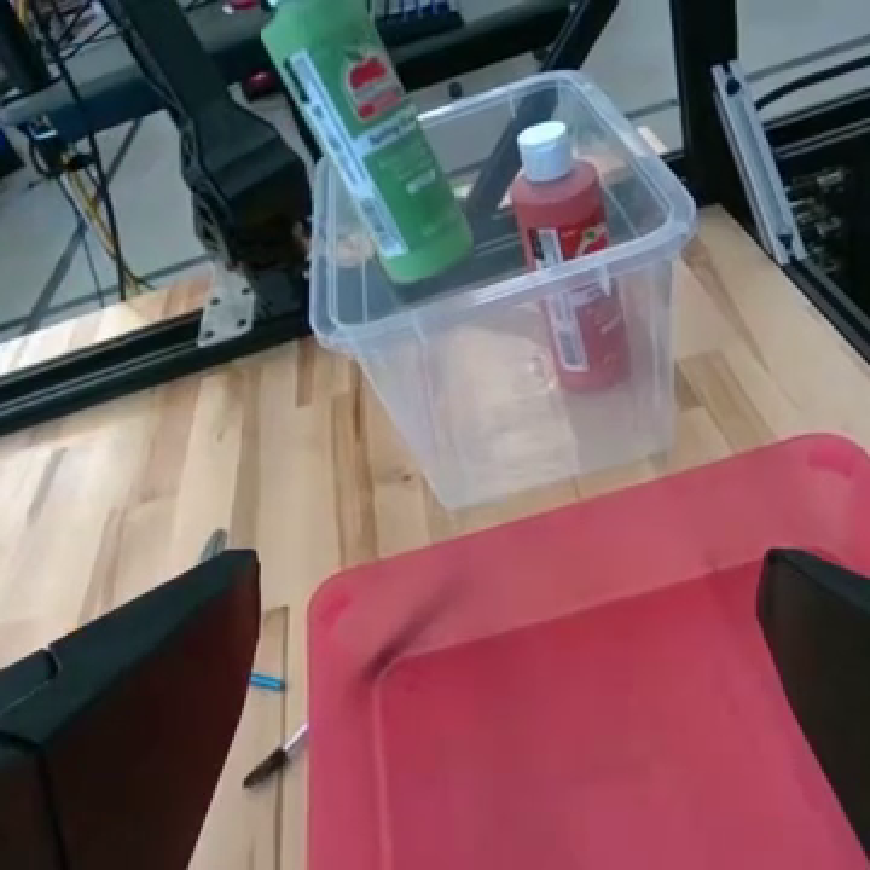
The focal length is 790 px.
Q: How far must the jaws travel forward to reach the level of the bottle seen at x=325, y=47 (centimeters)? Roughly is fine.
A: 29 centimeters
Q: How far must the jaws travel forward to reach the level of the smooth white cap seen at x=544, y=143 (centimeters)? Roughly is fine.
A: 35 centimeters
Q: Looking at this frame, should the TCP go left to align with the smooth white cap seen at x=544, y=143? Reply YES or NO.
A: NO
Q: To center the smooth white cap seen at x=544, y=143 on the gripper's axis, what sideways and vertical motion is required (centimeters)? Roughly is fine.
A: right 4 centimeters; up 6 centimeters
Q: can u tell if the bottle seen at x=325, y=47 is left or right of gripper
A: left
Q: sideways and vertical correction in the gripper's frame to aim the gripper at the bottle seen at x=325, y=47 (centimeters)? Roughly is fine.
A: left 6 centimeters; up 10 centimeters
